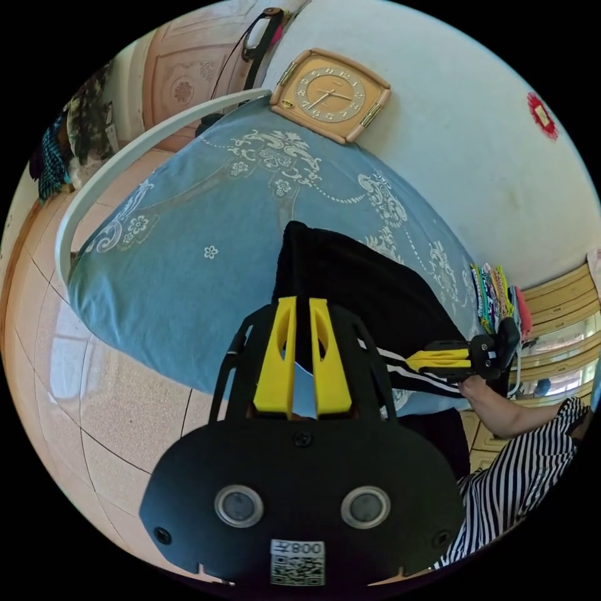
camera to the spot at (195, 206) distance pls
(a) 184mm (b) 556mm (c) 319mm
(c)
Which one is more in the foreground, the spot at (283, 173) or the spot at (235, 250)?
(a) the spot at (235, 250) (b) the spot at (283, 173)
(a)
Determine whether the spot at (362, 227) is positioned at a distance of less than 340mm from the camera.
(a) Yes (b) No
(b)
So how far away from us is the spot at (317, 176) in this picture?
(a) 1080mm (b) 4928mm (c) 2307mm (d) 506mm
(d)
Which is nearest the camera out of the spot at (424, 252) and the spot at (235, 229)?
(a) the spot at (235, 229) (b) the spot at (424, 252)
(a)
